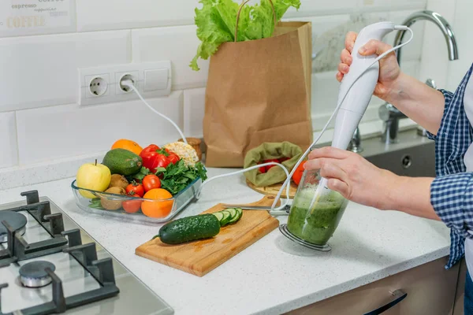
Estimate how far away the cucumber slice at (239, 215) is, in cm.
125.5
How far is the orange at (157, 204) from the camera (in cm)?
123.2
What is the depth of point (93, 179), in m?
1.254
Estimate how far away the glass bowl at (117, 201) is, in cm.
124.6
